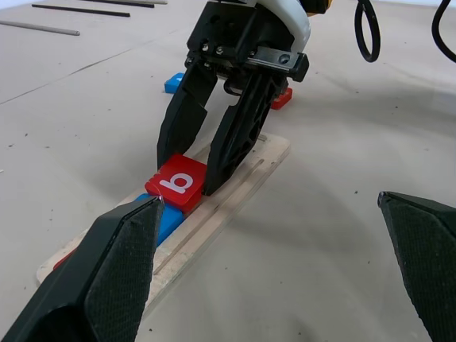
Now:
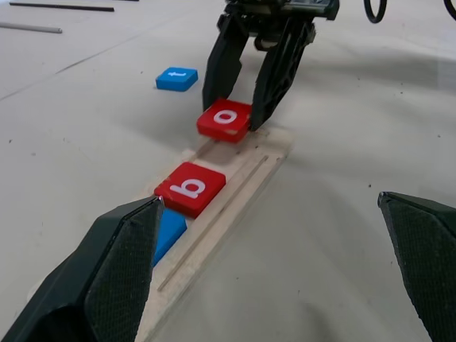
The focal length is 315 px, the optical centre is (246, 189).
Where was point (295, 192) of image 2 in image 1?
[286, 194]
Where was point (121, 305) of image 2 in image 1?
on the gripper
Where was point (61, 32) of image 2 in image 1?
[79, 34]
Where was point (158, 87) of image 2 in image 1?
[166, 91]
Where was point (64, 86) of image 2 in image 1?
[79, 85]
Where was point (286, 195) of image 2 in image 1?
[277, 196]
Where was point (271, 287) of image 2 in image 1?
[256, 277]
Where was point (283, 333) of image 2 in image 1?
[263, 317]
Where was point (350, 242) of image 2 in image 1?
[333, 241]
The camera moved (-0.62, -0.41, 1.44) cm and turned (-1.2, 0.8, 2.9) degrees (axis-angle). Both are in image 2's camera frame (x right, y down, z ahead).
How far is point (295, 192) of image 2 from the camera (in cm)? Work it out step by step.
Match in image 1: (286, 194)
Lens distortion: small
Without the rotation = (286, 194) rotated by (1.2, -0.8, -2.9) degrees = (282, 185)
Shift in x = 282 − 295 = -13 px
Pixels from centre = 282 − 246 = 36 px
Depth = (focal length × move right − pixels from centre × move ahead) / shift = (315 × (-0.62) − 36 × 1.44) / (-13) = (-195.3 − 51.84) / (-13) = -247.14 / (-13) = 19.0 cm
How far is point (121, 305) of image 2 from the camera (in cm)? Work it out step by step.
Match in image 1: it moves with the camera, so can't triangulate
Depth by eye ≈ 7.0 cm
